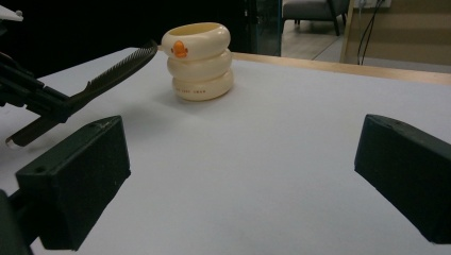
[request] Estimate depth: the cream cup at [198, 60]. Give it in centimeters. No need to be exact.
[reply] The cream cup at [198, 60] sits about 32 cm away.
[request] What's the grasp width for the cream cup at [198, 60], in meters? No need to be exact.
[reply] My estimate is 0.10 m.
